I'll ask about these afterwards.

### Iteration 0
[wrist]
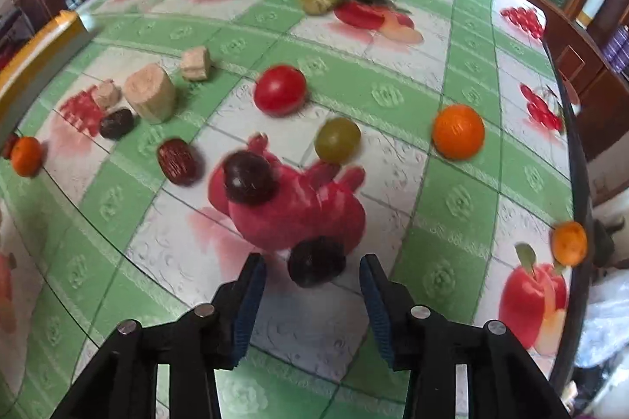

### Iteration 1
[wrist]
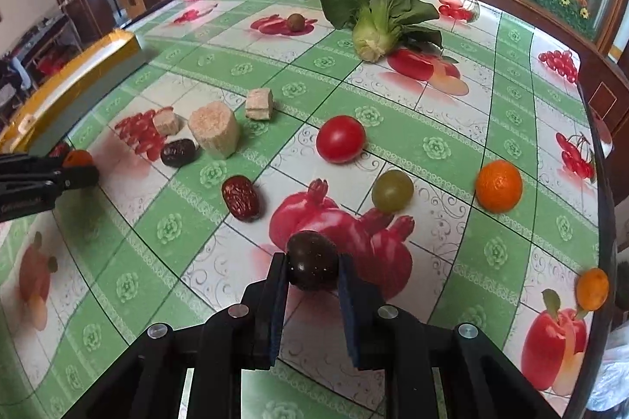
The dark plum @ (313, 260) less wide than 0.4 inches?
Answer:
No

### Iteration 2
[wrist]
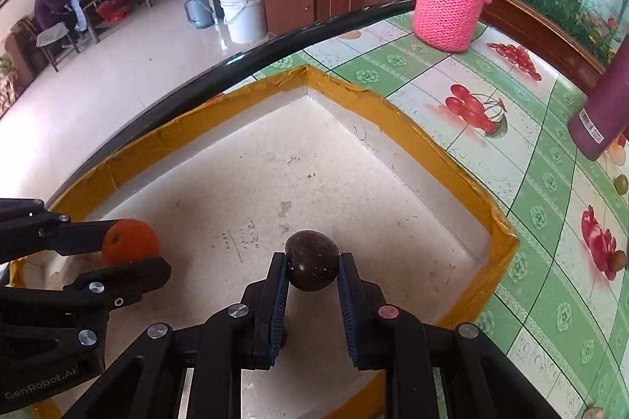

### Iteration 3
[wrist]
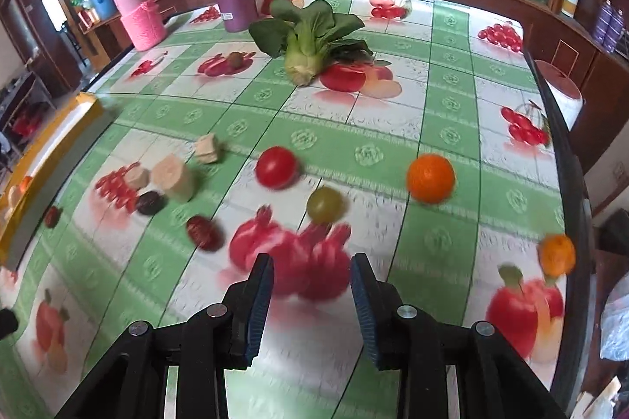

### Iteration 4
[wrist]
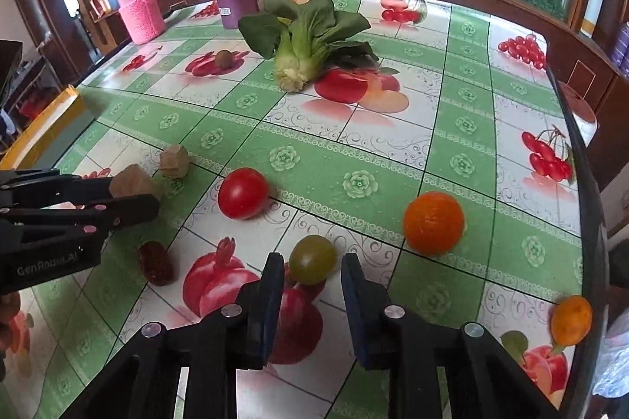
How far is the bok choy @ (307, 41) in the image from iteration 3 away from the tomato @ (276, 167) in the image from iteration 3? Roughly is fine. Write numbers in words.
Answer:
Six inches
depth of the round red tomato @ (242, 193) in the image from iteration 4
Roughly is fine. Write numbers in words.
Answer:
Six inches
